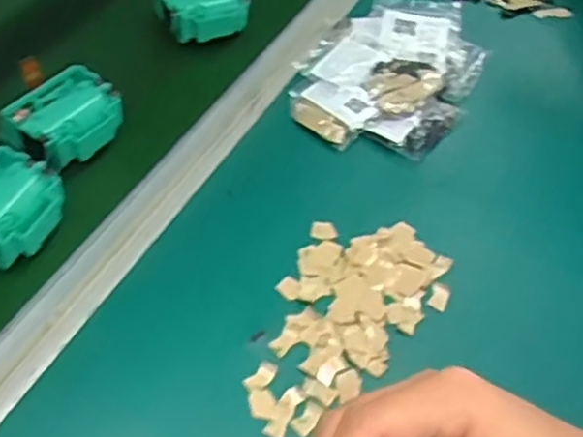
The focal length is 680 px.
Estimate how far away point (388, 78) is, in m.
0.571
